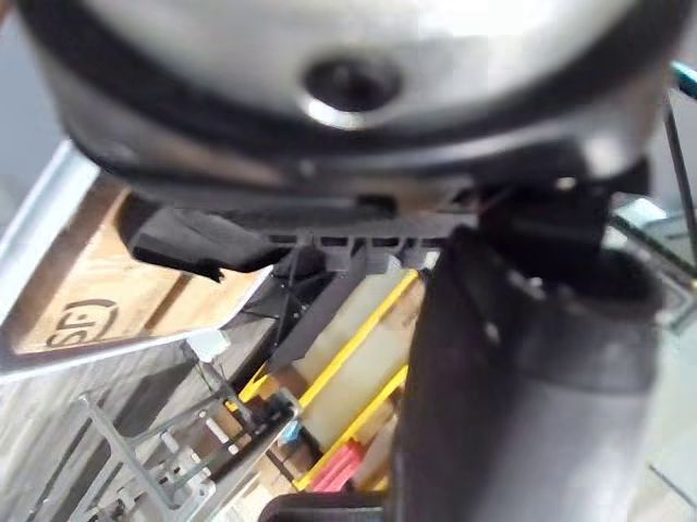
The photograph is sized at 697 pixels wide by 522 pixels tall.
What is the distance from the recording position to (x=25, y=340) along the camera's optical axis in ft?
1.116

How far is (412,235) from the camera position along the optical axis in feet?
0.284

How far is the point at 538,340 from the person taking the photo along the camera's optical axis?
0.155ft

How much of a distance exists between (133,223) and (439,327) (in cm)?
35.1

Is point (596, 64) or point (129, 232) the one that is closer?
point (596, 64)

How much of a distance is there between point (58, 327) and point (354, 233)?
43.9 centimetres

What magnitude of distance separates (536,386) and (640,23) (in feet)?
0.157

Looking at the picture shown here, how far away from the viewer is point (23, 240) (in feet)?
0.951

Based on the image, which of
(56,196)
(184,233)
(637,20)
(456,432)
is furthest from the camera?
(184,233)

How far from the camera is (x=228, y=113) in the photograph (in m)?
0.044

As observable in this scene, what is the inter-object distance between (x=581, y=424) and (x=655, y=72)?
49mm

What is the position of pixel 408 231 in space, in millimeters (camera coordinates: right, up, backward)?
(12, 12, -83)

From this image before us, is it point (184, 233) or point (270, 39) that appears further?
point (184, 233)

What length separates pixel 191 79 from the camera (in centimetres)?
4.2

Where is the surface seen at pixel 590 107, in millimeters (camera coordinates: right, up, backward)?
(30, 22, -42)

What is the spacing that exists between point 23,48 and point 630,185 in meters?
0.513

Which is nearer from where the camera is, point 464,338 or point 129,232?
point 464,338

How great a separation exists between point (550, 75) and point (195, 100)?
0.046 meters

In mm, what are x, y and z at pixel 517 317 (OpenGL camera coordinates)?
(23, -6, -49)

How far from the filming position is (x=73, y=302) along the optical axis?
1.147 ft

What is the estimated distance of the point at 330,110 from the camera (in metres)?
0.044

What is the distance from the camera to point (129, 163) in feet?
0.160

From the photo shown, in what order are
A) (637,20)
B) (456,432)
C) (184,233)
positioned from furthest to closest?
(184,233) → (456,432) → (637,20)
